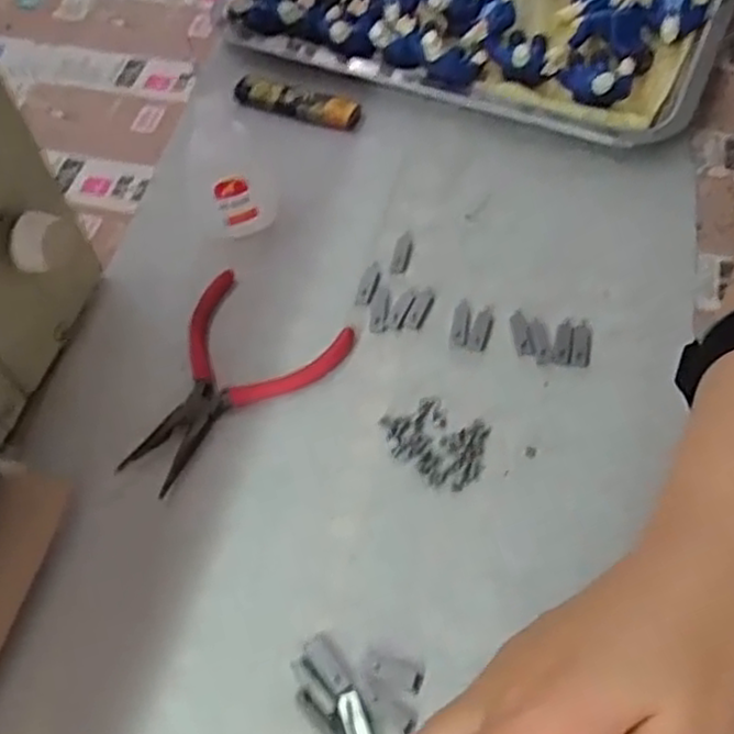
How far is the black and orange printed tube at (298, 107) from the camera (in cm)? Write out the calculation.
Edge pixels: (234, 88), (361, 119)
Actual size parallel to the image plane ~ 8.1 cm
Size in the image = sqrt((361 - 234)**2 + (119 - 88)**2) = 131 px
Focal length ~ 790 px
Distance from the camera = focal length * actual size / size in the image = 790 * 8.1 / 131 = 48.8 cm
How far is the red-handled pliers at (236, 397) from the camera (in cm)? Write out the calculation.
Edge pixels: (218, 274), (124, 470)
Actual size parallel to the image plane ~ 10.5 cm
Size in the image = sqrt((218 - 124)**2 + (470 - 274)**2) = 217 px
Distance from the camera = focal length * actual size / size in the image = 790 * 10.5 / 217 = 38.2 cm
